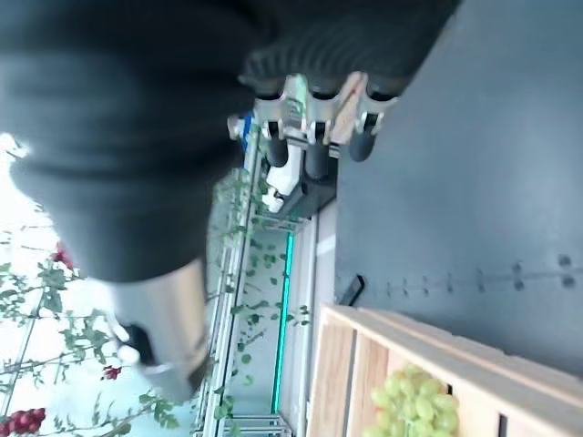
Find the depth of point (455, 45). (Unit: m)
0.545 metres
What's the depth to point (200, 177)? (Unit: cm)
6.2 centimetres
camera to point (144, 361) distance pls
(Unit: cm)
8.2 centimetres
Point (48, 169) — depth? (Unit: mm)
53 millimetres
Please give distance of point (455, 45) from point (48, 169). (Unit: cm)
70.7 centimetres
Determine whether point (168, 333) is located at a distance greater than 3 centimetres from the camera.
Yes
